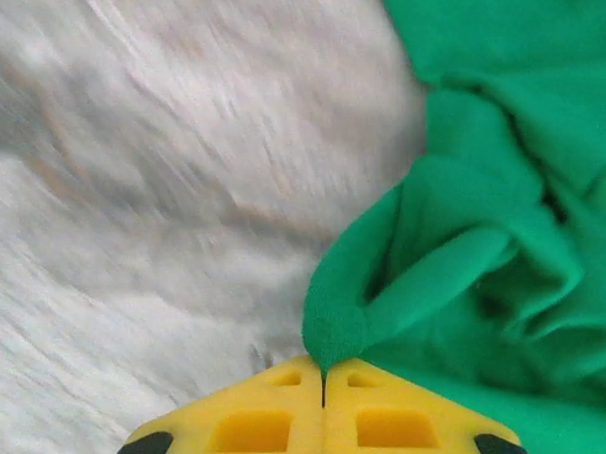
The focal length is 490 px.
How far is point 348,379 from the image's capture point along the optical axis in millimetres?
82

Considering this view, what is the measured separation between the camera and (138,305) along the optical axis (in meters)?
0.190

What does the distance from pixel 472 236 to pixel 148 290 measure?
12.3cm

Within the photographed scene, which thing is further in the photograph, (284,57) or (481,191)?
(284,57)

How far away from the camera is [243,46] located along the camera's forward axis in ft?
0.749

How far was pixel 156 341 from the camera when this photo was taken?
18.9cm

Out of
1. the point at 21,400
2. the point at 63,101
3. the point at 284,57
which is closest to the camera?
the point at 21,400

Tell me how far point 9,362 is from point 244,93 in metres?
0.143

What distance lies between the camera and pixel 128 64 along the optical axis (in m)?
0.214

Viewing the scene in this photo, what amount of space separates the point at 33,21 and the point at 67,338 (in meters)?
0.137

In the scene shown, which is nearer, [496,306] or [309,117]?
[496,306]

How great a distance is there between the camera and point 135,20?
220 millimetres

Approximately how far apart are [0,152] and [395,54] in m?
0.186

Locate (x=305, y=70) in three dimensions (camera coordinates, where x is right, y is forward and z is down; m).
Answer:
(0.001, 0.232, -0.076)

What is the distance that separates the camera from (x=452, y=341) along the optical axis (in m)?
0.187

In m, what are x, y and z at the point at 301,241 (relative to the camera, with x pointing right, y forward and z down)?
(-0.001, 0.211, 0.006)

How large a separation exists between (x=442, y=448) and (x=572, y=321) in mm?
138

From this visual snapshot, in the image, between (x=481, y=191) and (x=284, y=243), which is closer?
(x=481, y=191)

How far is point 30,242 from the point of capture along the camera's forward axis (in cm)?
18.8

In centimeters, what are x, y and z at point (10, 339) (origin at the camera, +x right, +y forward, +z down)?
(-10.6, 17.8, 4.1)

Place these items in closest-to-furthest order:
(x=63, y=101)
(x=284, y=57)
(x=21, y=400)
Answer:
1. (x=21, y=400)
2. (x=63, y=101)
3. (x=284, y=57)

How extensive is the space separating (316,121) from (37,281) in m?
0.134

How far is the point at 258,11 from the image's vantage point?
0.235 metres
